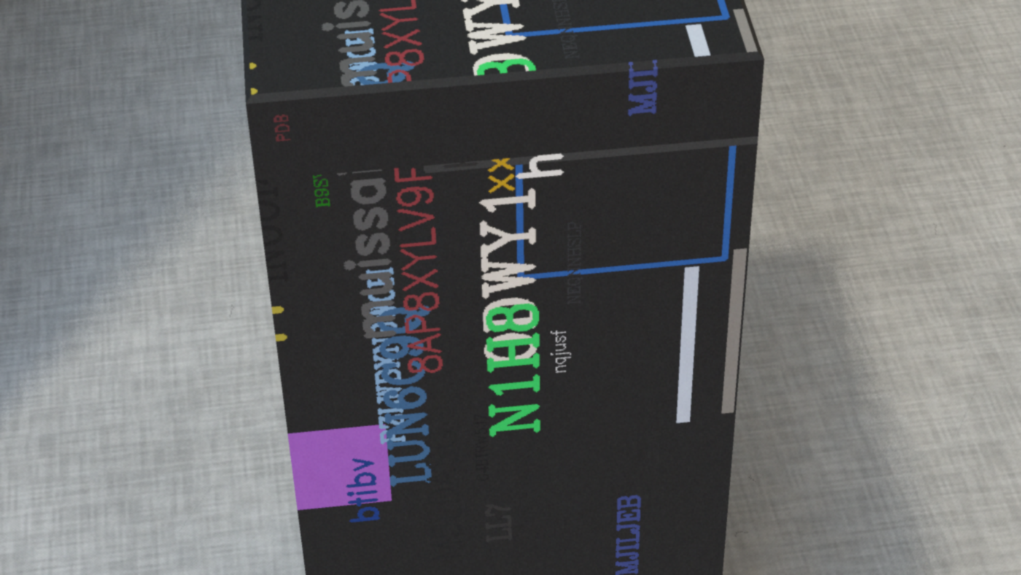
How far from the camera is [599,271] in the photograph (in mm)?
294

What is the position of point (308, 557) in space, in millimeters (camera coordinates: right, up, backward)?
(-31, -41, -328)

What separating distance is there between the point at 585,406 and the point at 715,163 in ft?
0.15

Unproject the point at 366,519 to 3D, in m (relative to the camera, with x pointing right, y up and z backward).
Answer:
(-0.022, -0.035, -0.323)

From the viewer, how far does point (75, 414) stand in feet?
1.57

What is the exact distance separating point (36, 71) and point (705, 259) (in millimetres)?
321

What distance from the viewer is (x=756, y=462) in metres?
0.47

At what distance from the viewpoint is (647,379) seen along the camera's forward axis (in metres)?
0.31

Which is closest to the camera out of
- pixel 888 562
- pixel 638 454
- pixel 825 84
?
pixel 638 454

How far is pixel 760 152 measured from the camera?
54.3 cm

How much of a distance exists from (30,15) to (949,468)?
284mm

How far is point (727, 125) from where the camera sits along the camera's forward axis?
279mm

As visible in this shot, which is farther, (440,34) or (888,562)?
(888,562)

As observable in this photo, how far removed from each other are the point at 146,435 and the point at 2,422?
33 millimetres

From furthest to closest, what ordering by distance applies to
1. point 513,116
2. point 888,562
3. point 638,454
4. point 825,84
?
point 825,84 > point 888,562 > point 638,454 > point 513,116

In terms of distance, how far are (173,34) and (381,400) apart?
299 mm

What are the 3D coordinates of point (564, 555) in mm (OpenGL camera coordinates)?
(8, -42, -335)

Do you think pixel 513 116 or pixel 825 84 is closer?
pixel 513 116

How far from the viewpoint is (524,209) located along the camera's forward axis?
0.28m

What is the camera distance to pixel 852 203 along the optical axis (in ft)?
1.73

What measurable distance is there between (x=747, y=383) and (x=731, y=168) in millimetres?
204

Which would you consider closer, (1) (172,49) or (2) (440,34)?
(2) (440,34)

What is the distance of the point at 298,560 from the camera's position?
0.45m
